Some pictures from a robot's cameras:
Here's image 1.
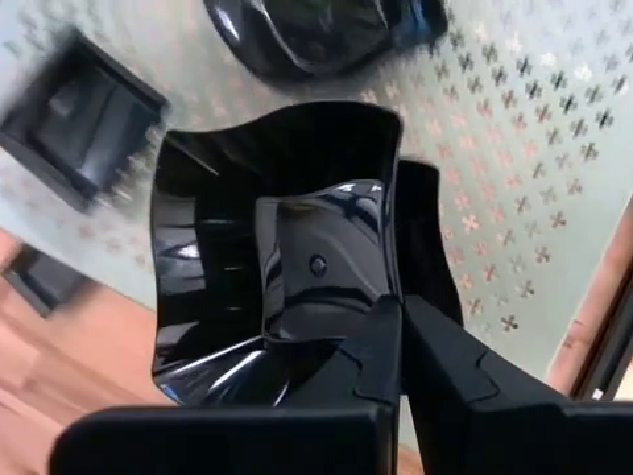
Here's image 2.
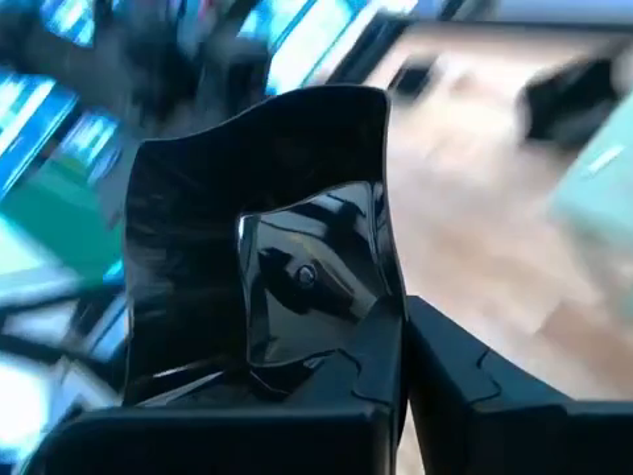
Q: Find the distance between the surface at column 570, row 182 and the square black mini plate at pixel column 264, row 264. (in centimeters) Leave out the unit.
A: 15.2
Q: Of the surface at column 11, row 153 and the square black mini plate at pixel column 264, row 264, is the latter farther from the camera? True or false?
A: false
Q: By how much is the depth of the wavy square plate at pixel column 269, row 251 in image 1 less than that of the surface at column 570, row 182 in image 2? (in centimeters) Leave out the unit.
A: 4.9
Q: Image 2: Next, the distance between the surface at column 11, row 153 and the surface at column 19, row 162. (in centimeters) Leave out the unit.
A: 7.2
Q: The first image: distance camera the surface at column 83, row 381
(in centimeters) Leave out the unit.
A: 38.3
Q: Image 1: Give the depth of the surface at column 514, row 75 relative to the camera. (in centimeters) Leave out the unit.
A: 17.9
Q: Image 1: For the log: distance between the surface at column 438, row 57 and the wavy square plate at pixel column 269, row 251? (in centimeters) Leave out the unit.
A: 11.8
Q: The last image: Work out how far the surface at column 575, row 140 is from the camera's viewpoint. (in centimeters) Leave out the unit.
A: 37.0
